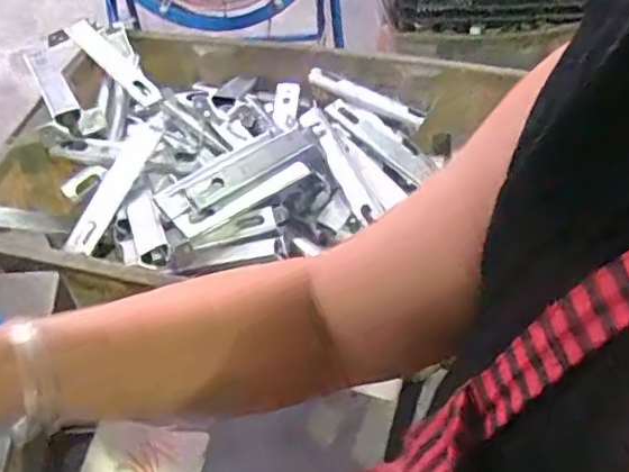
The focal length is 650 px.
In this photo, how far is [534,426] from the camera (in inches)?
8.28

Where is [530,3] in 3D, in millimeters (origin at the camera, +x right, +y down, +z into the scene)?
(560, -601, 1660)

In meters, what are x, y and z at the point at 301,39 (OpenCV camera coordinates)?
(-0.037, -0.560, 1.860)

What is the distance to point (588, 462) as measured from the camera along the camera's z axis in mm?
192

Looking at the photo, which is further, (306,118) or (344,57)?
(344,57)

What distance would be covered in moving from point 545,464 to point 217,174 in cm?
51.6

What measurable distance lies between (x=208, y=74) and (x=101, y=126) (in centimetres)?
19.0

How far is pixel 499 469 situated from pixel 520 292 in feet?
0.202

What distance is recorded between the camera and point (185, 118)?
73.7cm

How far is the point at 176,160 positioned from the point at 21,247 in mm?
180

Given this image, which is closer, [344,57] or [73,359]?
[73,359]

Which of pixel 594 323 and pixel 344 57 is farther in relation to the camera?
pixel 344 57

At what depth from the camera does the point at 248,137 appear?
0.722 meters

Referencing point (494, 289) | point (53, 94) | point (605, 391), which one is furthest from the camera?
point (53, 94)

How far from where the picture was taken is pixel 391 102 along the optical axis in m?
0.824

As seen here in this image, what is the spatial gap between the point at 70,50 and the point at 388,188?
1.435ft

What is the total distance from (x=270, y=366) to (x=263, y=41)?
159.8 cm

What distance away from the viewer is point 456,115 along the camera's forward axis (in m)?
0.835

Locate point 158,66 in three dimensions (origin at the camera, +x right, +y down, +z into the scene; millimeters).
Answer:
(-203, -221, 861)

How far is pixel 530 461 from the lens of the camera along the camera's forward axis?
21.0 cm

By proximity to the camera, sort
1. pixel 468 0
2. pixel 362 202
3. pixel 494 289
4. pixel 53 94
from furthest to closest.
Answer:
pixel 468 0
pixel 53 94
pixel 362 202
pixel 494 289

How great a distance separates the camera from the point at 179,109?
29.23 inches

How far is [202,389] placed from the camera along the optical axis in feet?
1.126
